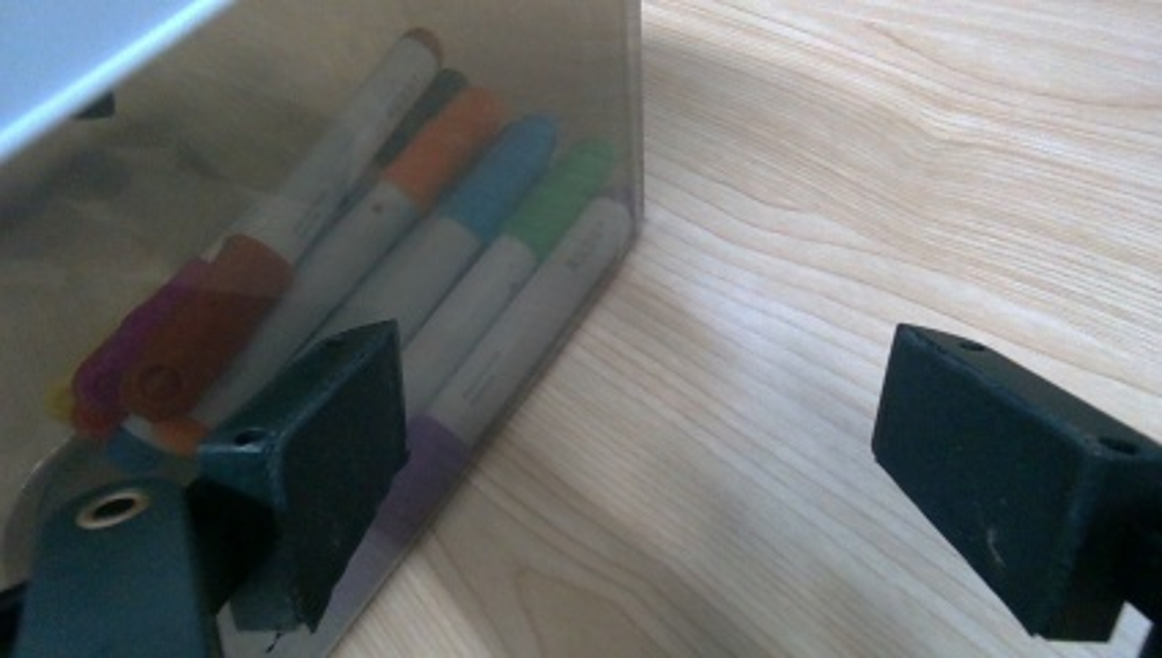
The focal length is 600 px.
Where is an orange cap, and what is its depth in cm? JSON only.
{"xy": [459, 132], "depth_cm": 11.3}
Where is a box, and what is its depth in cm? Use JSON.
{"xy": [300, 171], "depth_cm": 9.3}
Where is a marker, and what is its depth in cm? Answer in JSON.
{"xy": [549, 209], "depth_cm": 14.5}
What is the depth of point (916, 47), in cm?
21.3
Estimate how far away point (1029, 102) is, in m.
0.19
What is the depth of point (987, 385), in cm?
7.3
